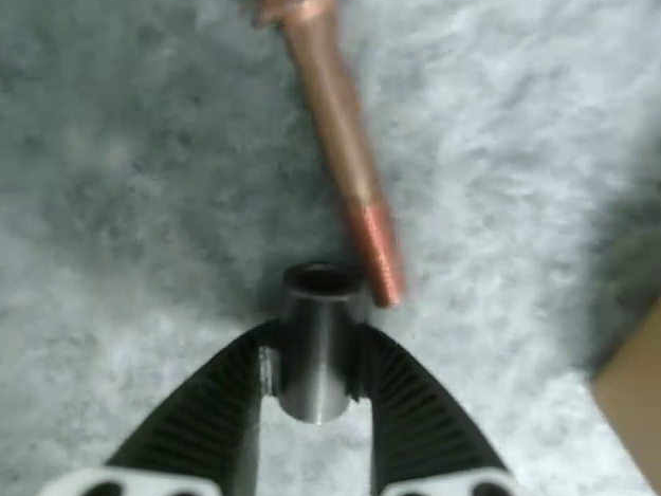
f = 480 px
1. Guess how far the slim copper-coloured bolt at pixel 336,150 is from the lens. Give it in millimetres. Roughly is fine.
Approximately 96mm.
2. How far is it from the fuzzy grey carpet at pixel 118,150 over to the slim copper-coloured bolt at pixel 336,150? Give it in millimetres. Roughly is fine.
About 49mm.
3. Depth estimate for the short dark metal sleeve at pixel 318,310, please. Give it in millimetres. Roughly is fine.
102mm from the camera.
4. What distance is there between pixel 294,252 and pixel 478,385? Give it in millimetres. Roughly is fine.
Best guess: 60mm.
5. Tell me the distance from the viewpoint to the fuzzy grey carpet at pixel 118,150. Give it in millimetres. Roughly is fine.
That's 107mm.
